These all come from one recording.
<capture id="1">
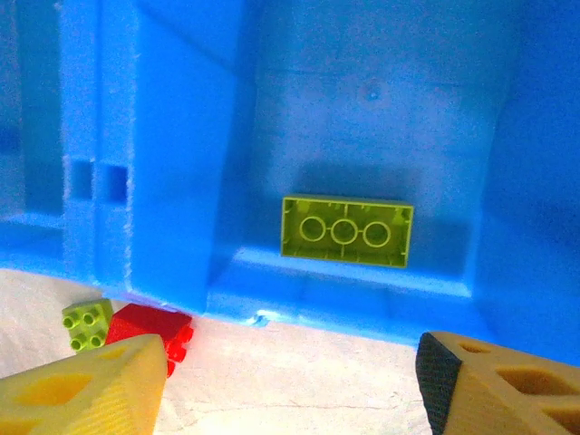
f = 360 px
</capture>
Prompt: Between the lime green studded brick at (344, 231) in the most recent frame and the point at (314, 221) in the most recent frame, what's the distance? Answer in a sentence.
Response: A straight line from the lime green studded brick at (344, 231) in the most recent frame to the point at (314, 221) in the most recent frame would be 0.016 m long.

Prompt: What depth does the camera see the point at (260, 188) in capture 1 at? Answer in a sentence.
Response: Relative to the camera, the point at (260, 188) in capture 1 sits at a depth of 0.202 m.

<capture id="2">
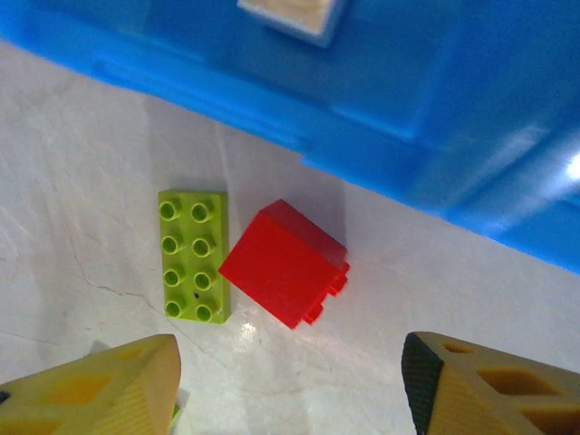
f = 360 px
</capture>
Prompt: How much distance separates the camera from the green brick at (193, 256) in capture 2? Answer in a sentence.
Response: Seen from the camera, the green brick at (193, 256) in capture 2 lies at a depth of 0.168 m.

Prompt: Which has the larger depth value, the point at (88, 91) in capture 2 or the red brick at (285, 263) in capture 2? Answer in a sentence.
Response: Between the point at (88, 91) in capture 2 and the red brick at (285, 263) in capture 2, the one lying at greater depth is the point at (88, 91) in capture 2.

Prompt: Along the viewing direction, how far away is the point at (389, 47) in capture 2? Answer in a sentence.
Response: The camera's distance to the point at (389, 47) in capture 2 comes out to 0.136 m.

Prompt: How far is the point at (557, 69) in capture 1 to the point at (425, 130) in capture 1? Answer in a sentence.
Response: The distance of the point at (557, 69) in capture 1 from the point at (425, 130) in capture 1 is about 0.058 m.

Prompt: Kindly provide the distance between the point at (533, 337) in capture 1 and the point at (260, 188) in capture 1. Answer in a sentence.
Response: Between the point at (533, 337) in capture 1 and the point at (260, 188) in capture 1, the distance is 0.142 m.

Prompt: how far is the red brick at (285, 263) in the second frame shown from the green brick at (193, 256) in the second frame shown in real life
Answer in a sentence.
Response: distance from the green brick at (193, 256) in the second frame shown to the red brick at (285, 263) in the second frame shown is roughly 0.055 m

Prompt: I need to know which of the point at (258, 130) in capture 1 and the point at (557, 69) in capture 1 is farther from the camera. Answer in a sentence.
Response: Measured from the camera, the farther of the point at (258, 130) in capture 1 and the point at (557, 69) in capture 1 is the point at (258, 130) in capture 1.

